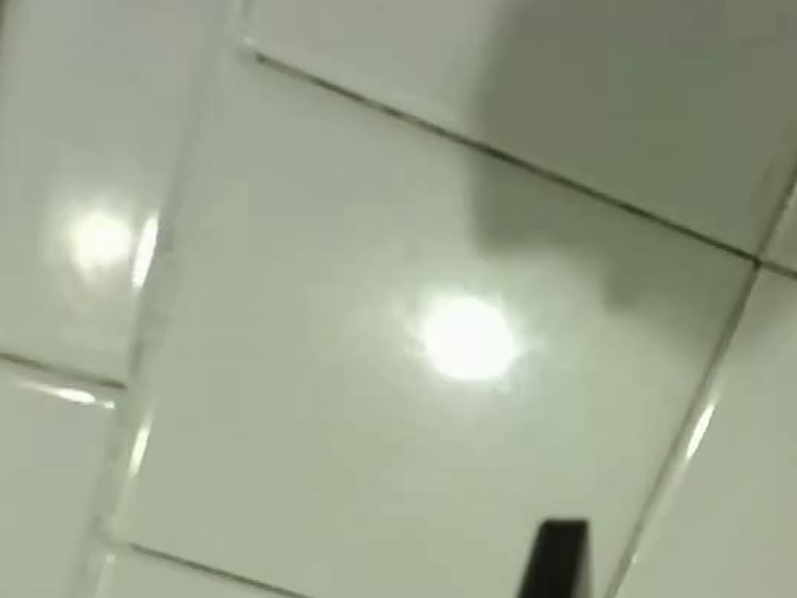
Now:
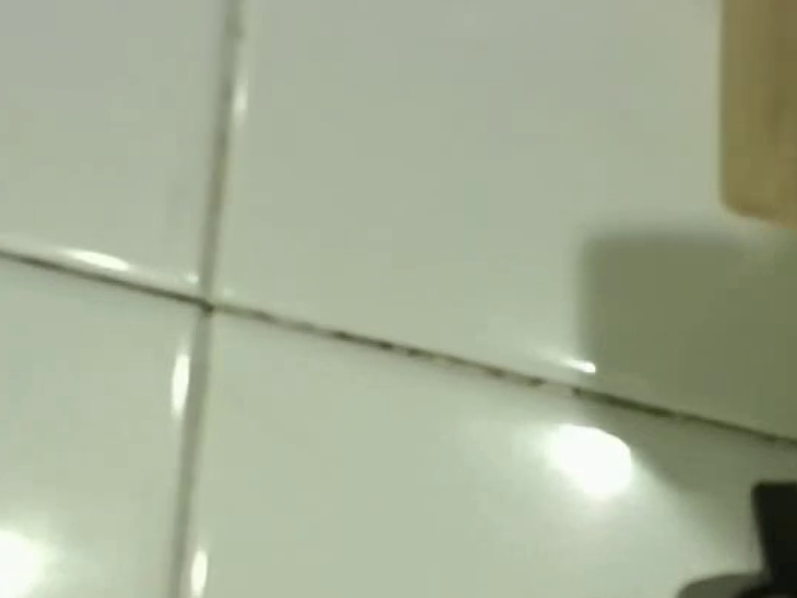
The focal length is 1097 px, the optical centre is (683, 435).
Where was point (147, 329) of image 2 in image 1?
[707, 272]
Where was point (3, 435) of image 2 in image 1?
[565, 338]
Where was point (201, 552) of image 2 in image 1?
[693, 445]
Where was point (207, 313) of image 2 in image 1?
[757, 266]
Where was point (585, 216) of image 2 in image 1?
out of view
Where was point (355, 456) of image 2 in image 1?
out of view
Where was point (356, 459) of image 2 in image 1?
out of view
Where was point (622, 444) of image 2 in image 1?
out of view
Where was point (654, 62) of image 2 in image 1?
out of view
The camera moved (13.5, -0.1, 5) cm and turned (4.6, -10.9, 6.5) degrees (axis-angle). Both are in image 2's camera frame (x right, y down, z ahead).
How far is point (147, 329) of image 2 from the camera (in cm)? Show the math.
Match in image 1: (707, 272)
Lens distortion: small
With the camera's turn undone = (707, 272) rotated by (-4.6, 10.9, -6.5) degrees = (904, 345)
Parallax in x = 904 − 147 = 757 px
Pixels from centre = 904 − 683 = 221 px
Depth = (focal length × move right − pixels from centre × move ahead) / parallax = (1097 × 13.5 − 221 × 5) / 757 = (14809.5 − 1105) / 757 = 13704.5 / 757 = 18.1 cm
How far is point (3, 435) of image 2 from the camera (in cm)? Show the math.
Match in image 1: (565, 338)
Lens distortion: small
With the camera's turn undone = (565, 338) rotated by (-4.6, 10.9, -6.5) degrees = (769, 429)
Parallax in x = 769 − 3 = 766 px
Pixels from centre = 769 − 683 = 86 px
Depth = (focal length × move right − pixels from centre × move ahead) / parallax = (1097 × 13.5 − 86 × 5) / 766 = (14809.5 − 430) / 766 = 14379.5 / 766 = 18.8 cm
